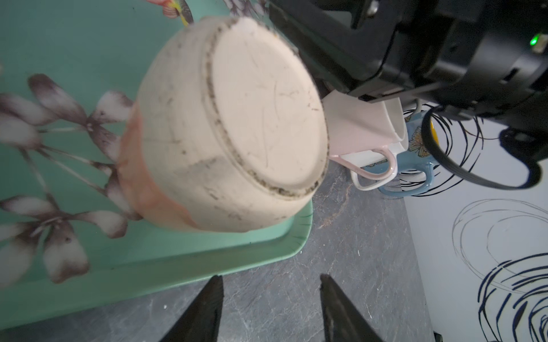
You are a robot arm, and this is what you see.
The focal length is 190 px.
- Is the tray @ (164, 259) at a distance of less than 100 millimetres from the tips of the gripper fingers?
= Yes.
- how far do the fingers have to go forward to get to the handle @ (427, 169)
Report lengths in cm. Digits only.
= 21.3
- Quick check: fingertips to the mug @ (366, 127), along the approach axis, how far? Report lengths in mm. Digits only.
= 131
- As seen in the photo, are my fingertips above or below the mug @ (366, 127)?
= Below.
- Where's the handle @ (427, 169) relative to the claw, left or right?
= right
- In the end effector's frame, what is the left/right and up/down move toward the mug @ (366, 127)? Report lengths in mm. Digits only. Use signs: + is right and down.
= +96, -39
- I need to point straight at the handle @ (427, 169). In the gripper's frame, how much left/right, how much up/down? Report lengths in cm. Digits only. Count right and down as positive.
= +24.8, +4.5
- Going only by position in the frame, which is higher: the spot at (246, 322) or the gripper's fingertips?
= The gripper's fingertips.
